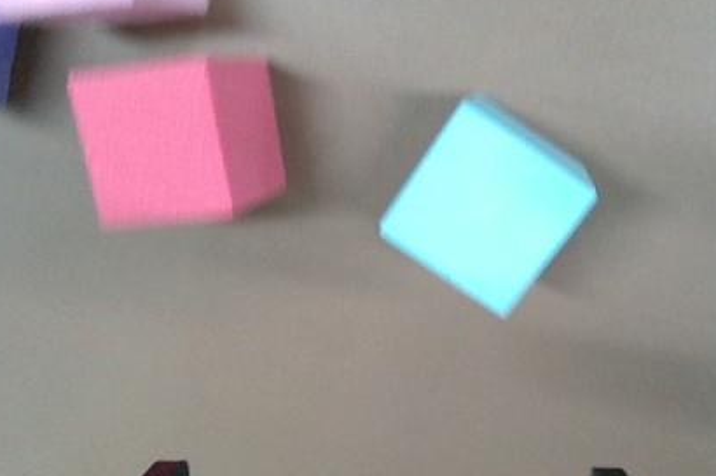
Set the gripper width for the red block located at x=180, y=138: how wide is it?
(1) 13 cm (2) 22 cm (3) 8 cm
(3)
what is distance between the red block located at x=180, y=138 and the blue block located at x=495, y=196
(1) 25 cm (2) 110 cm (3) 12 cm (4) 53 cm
(3)
